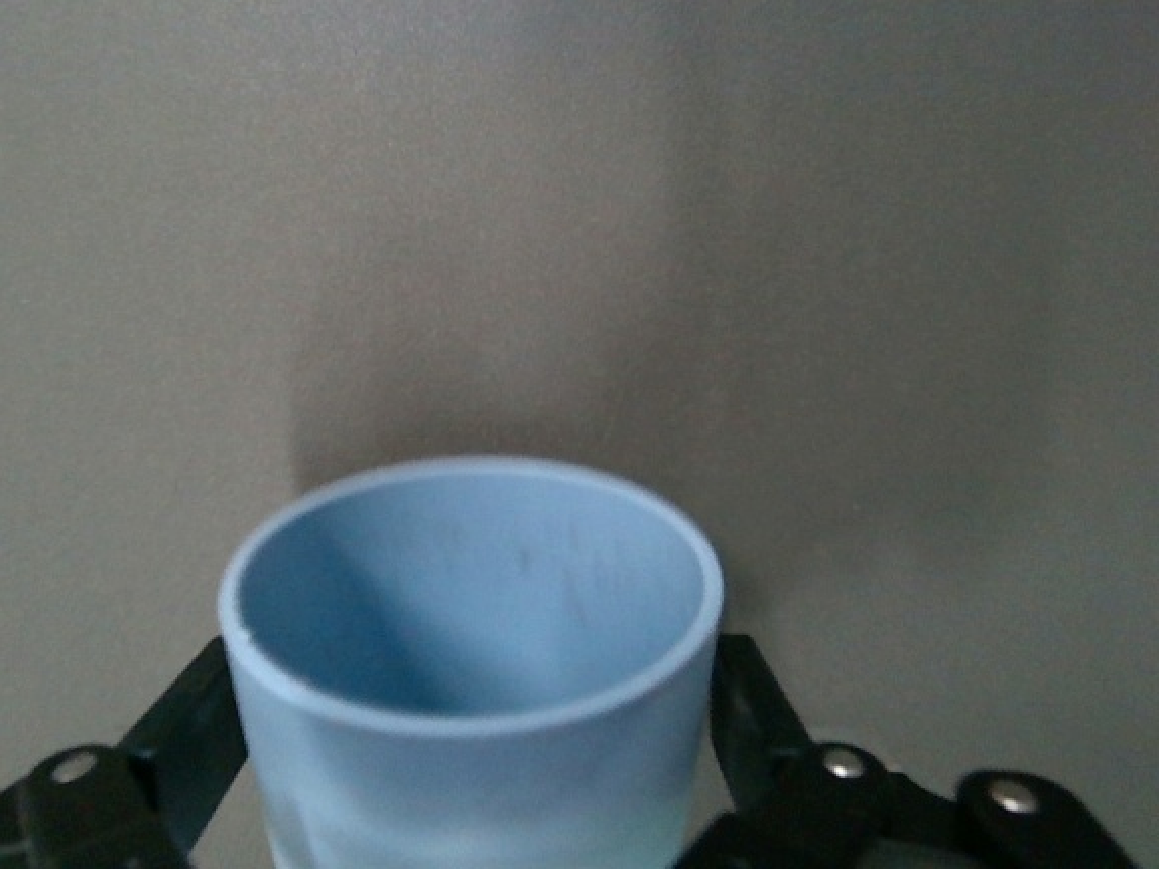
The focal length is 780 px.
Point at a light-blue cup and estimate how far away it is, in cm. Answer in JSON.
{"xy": [470, 642], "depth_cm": 17.1}
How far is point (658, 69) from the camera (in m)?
0.171
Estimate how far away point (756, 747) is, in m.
0.118
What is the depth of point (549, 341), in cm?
17.5
